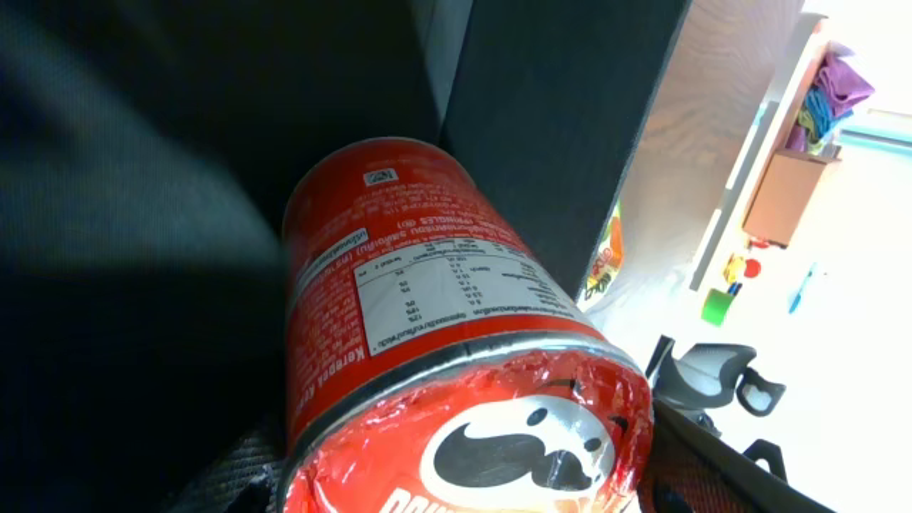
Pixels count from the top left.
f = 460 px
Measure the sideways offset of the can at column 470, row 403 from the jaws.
right: 3 millimetres
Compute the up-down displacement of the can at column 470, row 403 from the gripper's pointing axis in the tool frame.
up: 20 millimetres
